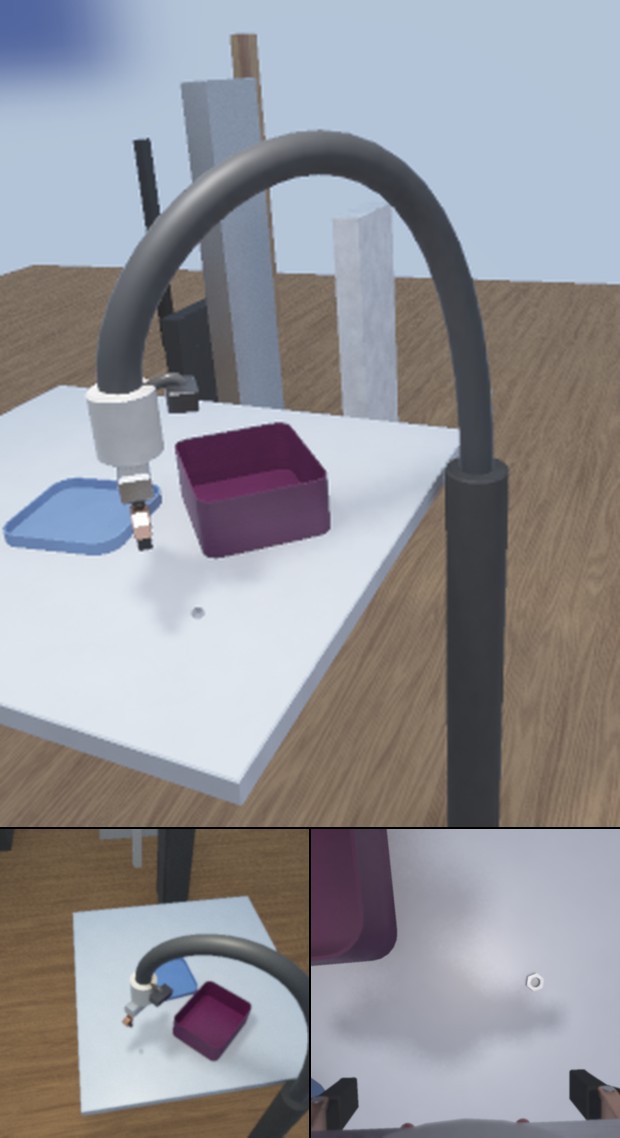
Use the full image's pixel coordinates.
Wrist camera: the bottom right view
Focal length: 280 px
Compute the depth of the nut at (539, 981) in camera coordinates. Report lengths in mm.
226 millimeters
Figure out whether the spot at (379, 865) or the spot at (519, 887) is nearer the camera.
The spot at (379, 865)
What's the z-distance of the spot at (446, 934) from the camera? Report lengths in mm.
226 millimeters
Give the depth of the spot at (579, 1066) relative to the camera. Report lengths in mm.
237 millimeters
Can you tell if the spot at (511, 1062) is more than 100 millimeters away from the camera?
Yes
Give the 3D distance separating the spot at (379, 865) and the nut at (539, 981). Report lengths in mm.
147 millimeters
